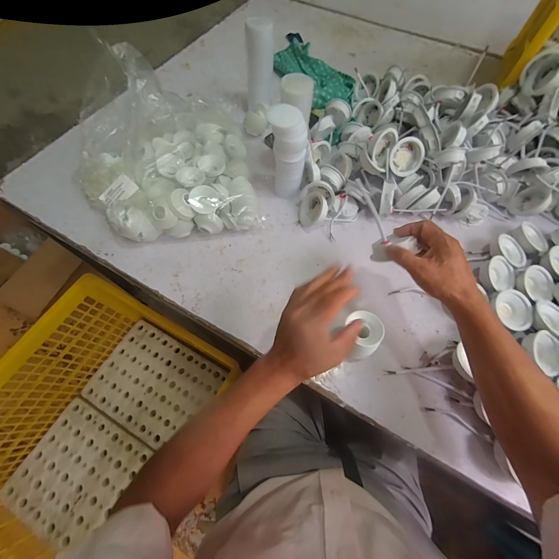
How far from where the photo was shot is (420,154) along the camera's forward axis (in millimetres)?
521

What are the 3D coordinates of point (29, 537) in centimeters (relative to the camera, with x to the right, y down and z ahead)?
(-80.5, 83.0, 82.6)

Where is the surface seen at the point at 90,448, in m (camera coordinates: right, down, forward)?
(-0.712, 0.638, 0.970)

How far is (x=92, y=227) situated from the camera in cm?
55.7

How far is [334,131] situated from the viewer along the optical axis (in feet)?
2.208

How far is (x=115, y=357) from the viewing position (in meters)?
1.121

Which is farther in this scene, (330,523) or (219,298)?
(219,298)

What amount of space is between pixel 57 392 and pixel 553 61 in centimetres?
171.8

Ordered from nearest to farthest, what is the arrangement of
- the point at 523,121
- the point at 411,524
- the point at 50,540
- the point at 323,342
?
the point at 323,342
the point at 411,524
the point at 523,121
the point at 50,540

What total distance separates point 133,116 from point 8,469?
128.7 cm

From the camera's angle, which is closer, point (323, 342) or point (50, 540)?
point (323, 342)

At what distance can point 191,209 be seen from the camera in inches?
19.54

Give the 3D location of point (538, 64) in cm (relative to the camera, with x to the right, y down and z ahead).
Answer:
(54.6, -45.3, 54.1)

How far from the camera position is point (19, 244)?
1.239 m

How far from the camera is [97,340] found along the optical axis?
105.1 cm

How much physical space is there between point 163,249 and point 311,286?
37.2 centimetres

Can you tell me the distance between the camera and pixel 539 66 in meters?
0.539

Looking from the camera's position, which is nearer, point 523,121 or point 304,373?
point 304,373

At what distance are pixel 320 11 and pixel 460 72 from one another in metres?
0.574

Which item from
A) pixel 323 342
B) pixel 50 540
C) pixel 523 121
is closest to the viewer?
pixel 323 342

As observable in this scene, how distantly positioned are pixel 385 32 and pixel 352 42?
5.54 inches

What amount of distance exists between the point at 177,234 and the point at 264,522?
47.2cm

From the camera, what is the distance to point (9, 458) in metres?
0.907
